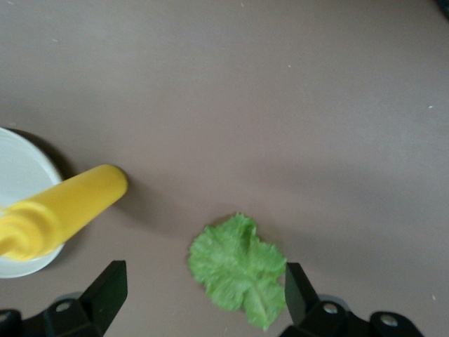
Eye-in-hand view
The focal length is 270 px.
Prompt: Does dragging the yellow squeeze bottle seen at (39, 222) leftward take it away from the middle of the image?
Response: yes

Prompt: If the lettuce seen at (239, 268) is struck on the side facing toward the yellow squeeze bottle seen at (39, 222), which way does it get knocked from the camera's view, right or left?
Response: right

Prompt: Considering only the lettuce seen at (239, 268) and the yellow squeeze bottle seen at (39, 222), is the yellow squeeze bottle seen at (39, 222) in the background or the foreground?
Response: the foreground

